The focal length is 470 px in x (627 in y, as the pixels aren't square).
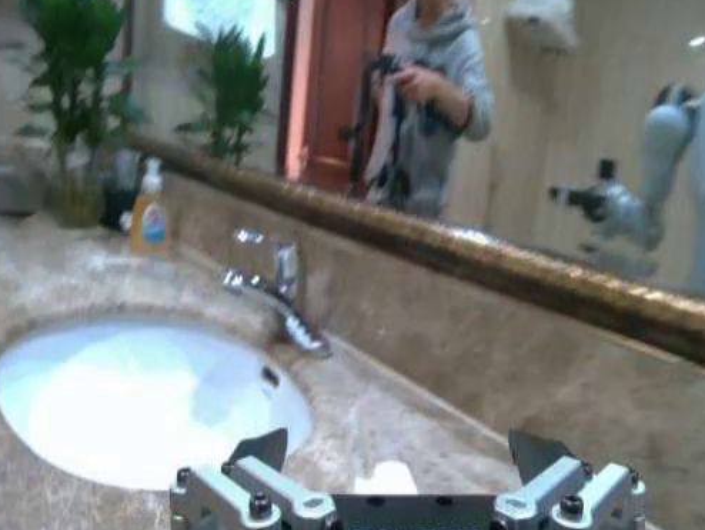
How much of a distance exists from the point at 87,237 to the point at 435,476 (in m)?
0.973

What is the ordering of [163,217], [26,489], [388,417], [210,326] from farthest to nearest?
1. [163,217]
2. [210,326]
3. [388,417]
4. [26,489]

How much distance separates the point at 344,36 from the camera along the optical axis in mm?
1882

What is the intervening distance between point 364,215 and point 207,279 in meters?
0.397

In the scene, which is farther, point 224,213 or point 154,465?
point 224,213

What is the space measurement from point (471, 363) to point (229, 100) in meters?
1.052

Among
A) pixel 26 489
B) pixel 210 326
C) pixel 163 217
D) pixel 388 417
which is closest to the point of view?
pixel 26 489

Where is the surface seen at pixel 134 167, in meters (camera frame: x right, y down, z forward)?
(-0.553, -0.184, 1.213)

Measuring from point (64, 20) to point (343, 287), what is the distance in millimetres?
910

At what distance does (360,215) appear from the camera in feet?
2.378

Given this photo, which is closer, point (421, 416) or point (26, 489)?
point (26, 489)

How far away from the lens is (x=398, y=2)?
1.669 metres

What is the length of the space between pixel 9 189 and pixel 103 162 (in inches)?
9.63

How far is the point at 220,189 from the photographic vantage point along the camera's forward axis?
1.055m

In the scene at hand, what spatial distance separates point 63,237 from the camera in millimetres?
1080

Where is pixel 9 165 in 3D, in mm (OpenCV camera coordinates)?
(-872, -189, 1226)

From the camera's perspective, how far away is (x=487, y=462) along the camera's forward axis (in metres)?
0.502

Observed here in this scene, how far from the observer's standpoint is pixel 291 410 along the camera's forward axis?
579mm

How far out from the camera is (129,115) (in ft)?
4.198

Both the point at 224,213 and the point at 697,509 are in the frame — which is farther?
the point at 224,213

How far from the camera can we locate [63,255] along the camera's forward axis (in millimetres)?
975

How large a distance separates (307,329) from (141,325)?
0.281 meters

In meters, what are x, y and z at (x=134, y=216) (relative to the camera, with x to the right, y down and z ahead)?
(-0.505, -0.083, 1.105)
